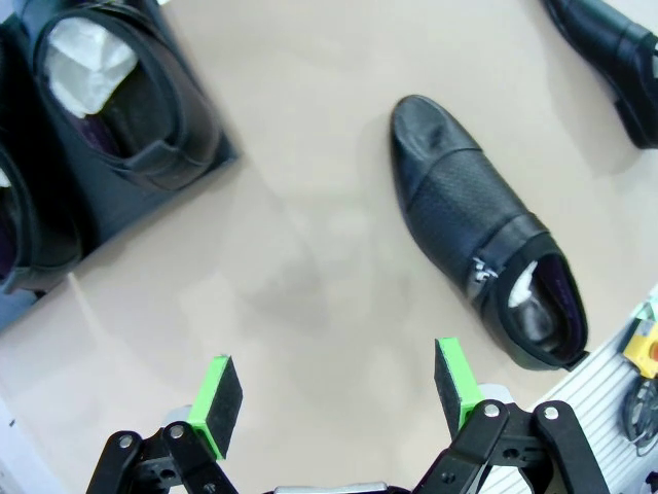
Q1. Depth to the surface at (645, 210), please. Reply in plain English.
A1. 347 mm, roughly.

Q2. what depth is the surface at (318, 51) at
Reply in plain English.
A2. That's 326 mm.

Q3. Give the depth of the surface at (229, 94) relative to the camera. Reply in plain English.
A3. Around 325 mm.

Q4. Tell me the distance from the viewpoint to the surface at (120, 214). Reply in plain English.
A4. The surface at (120, 214) sits about 262 mm away.

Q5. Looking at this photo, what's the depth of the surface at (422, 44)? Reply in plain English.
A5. 329 mm from the camera.

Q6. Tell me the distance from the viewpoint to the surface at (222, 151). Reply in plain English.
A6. 293 mm, roughly.

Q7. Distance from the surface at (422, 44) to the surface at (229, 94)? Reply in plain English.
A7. The distance is about 197 mm.

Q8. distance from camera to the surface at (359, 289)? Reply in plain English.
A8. Roughly 337 mm from the viewpoint.

